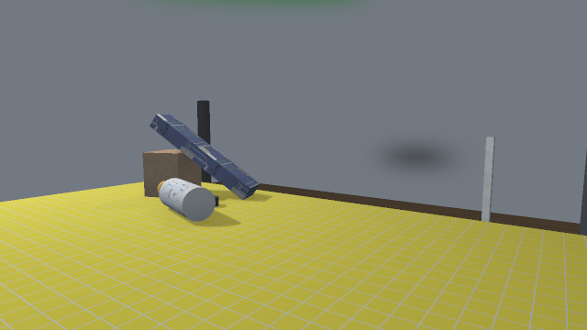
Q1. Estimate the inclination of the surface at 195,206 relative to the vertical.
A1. 0°.

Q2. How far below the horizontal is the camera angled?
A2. 6°.

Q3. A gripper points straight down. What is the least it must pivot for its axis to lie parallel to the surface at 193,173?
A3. 0°.

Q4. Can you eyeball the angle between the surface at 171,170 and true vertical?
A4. 0°.

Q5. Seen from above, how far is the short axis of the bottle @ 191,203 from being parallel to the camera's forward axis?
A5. 54°.

